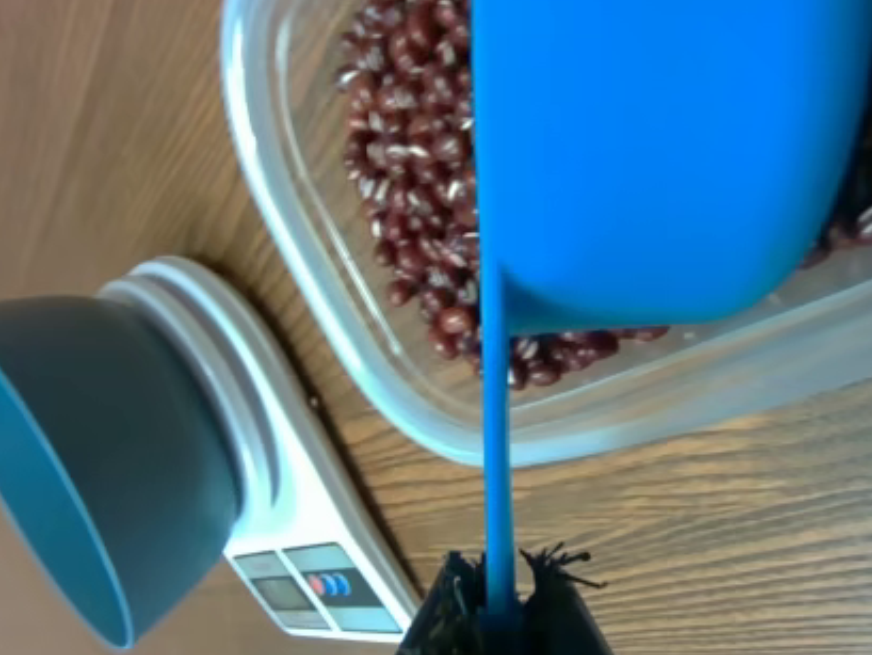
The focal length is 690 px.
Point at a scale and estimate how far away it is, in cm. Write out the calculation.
Pixel: (310, 555)
Opposite edges: (147, 263), (355, 638)
Span in pixels = sqrt((355 - 147)^2 + (638 - 263)^2) = 429 px
Physical span: about 21.5 cm
Depth = focal length * physical span / span in pixels = 690 * 21.5 / 429 = 34.6 cm
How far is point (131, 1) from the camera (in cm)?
30.2
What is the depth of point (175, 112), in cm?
31.1
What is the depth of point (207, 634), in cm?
57.9
